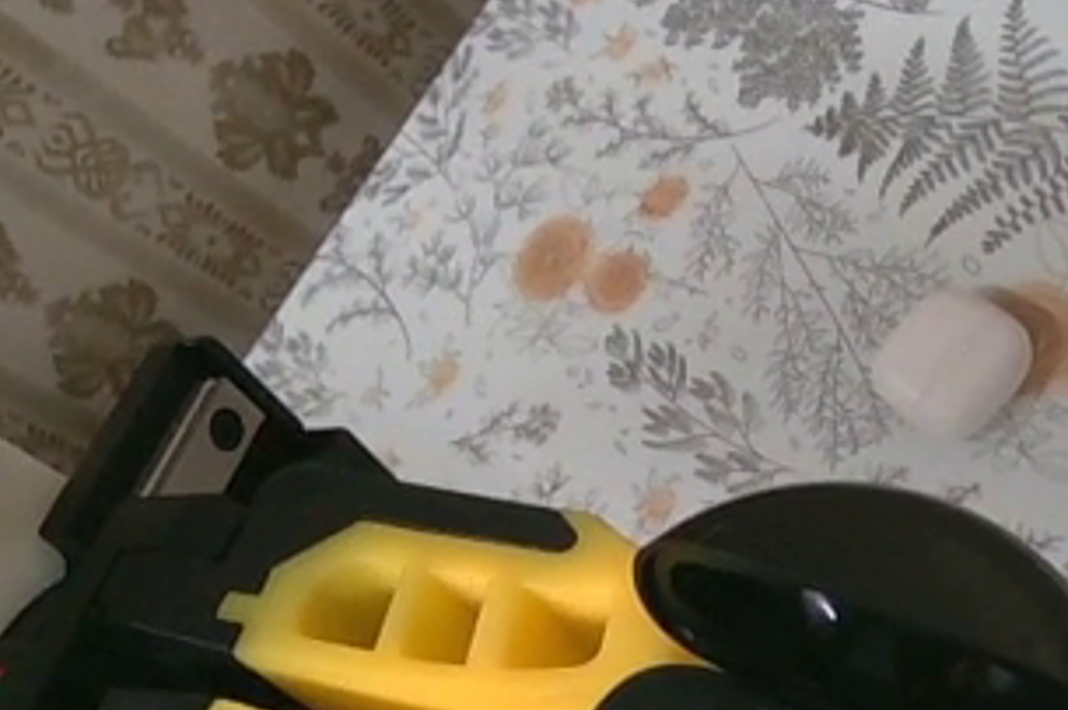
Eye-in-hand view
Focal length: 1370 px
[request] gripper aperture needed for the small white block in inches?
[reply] about 1.6 inches
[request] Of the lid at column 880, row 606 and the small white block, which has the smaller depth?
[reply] the lid
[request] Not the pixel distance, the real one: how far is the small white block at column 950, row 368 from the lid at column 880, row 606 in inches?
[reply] about 12.8 inches
